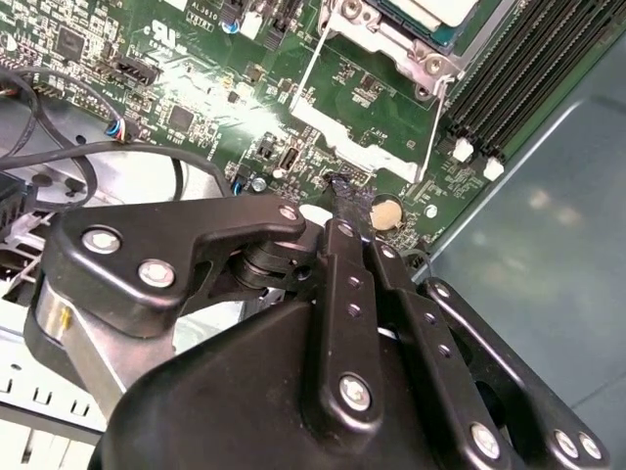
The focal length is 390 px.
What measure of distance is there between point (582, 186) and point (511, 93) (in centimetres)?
5.8

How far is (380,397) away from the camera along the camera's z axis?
0.06 meters

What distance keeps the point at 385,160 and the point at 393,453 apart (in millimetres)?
167

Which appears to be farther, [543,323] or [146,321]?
[543,323]

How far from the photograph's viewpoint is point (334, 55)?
18.3cm

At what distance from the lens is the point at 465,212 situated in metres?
0.23

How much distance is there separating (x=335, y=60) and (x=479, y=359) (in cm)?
14.5

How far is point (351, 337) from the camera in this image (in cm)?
7.4

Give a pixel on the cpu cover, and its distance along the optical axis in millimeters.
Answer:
(403,47), 175 millimeters

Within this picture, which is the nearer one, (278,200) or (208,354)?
(208,354)

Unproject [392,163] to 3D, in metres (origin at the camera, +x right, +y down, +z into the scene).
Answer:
(0.044, -0.038, 0.211)

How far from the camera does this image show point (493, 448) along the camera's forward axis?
0.211 ft

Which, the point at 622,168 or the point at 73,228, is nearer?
the point at 73,228

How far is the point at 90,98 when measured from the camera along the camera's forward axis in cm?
19.6

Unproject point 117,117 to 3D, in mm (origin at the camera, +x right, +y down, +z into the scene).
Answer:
(-92, -55, 184)

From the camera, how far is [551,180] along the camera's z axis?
0.592ft

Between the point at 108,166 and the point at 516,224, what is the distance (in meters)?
0.23

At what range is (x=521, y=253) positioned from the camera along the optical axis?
0.582 ft
